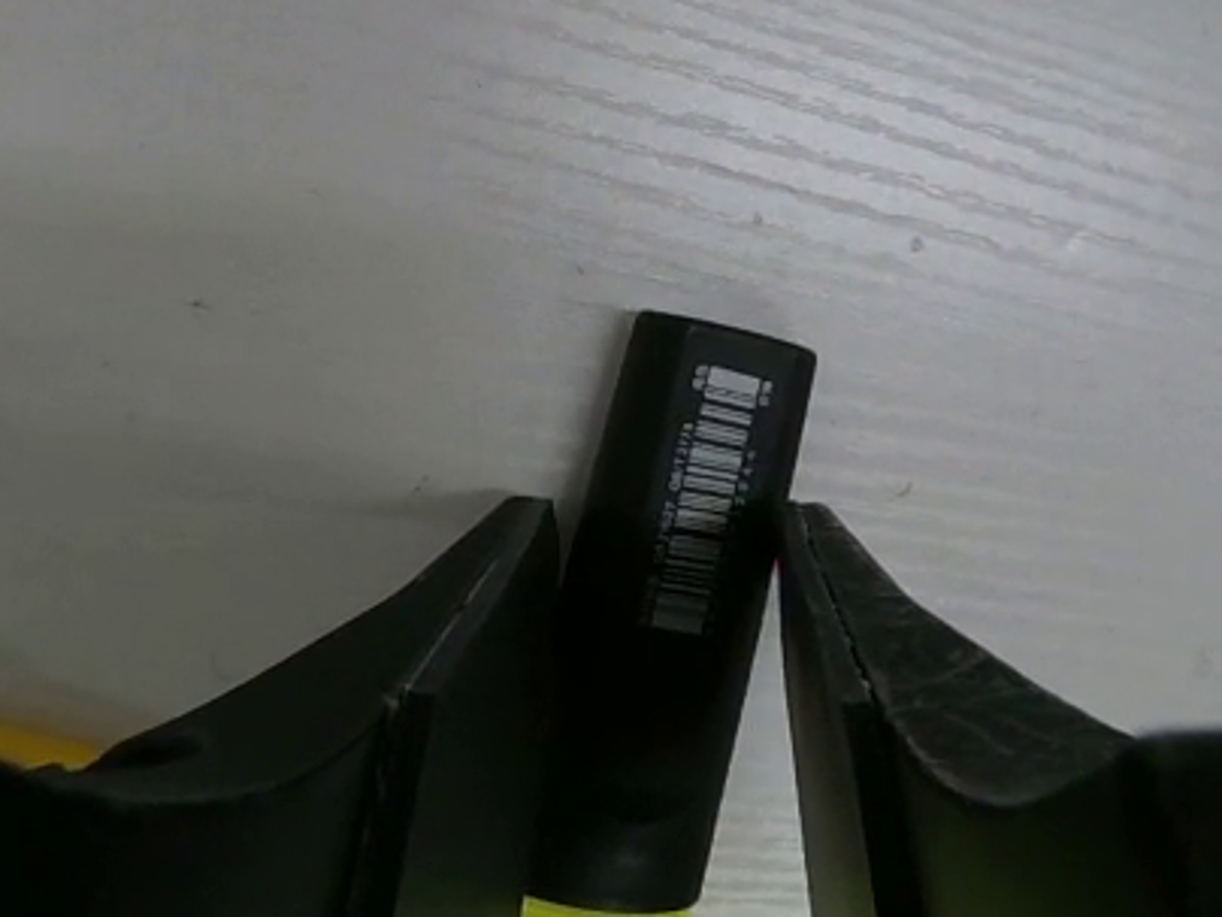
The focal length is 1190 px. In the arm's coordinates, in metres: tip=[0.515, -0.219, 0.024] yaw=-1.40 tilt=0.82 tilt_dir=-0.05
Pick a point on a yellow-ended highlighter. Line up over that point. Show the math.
Yellow-ended highlighter: at (673, 558)
Going straight down, the gripper lands at: (663, 524)
Gap right in the picture ≈ -0.001 m
Gap up in the picture ≈ -0.003 m
Picture right, in the arm's axes = (cos(yaw), sin(yaw)) = (cos(-1.40), sin(-1.40)) = (0.170, -0.985)
Picture up, in the arm's axes = (-sin(yaw), cos(yaw)) = (0.985, 0.170)
Move = gap right × picture right + gap up × picture up = -0.001 × (0.170, -0.985) + (-0.003) × (0.985, 0.170) = (-0.003, 0.000) m
Target = tip + move = (0.515, -0.219) + (-0.003, 0.000) = (0.512, -0.219) m
Length of the move = √((-0.003)² + 0.000²) = 0.003 m
Lined up to begin with (within 0.02 m)? 0.003 < 0.02, so yes
